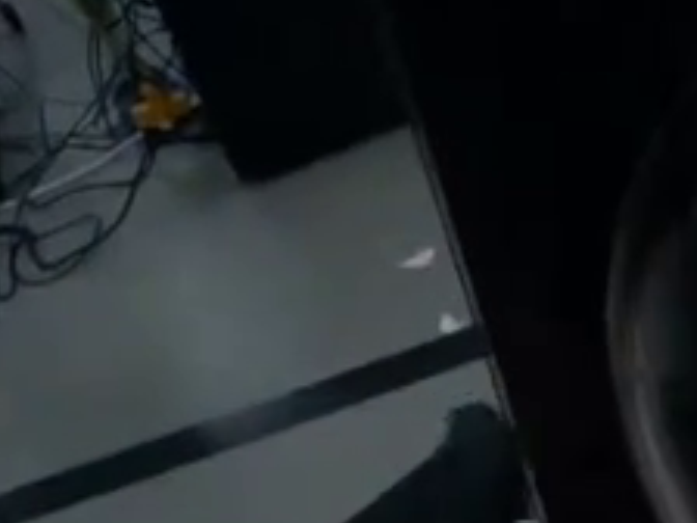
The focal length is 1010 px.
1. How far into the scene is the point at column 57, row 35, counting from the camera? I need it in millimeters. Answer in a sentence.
From the lens, the point at column 57, row 35 is about 2519 mm away.
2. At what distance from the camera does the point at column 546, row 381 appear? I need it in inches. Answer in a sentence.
Seen from the camera, the point at column 546, row 381 lies at a depth of 5.1 in.
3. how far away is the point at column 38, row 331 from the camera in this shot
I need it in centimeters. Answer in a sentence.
The distance between the lens and the point at column 38, row 331 is 167.4 cm.
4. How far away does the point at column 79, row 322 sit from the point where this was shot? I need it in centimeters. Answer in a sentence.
The depth of the point at column 79, row 322 is 166.2 cm.
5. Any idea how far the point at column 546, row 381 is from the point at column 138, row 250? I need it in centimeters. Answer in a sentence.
distance from the point at column 546, row 381 to the point at column 138, row 250 is roughly 167.1 cm
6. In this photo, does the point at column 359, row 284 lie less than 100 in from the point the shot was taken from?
Yep
